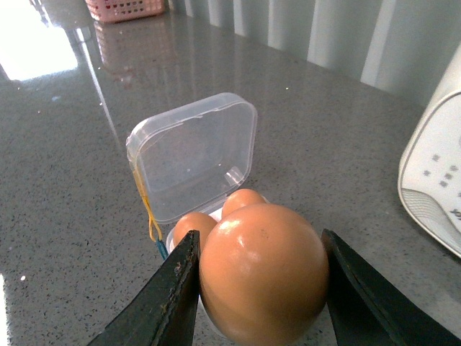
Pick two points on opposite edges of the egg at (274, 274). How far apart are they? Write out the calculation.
True size ~ 3.7 cm
Opposite edges: (199, 274), (328, 274)
Size in the image = 328 - 199 = 129 px
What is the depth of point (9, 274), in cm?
26.4
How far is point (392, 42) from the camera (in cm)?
49.0
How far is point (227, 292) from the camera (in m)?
0.075
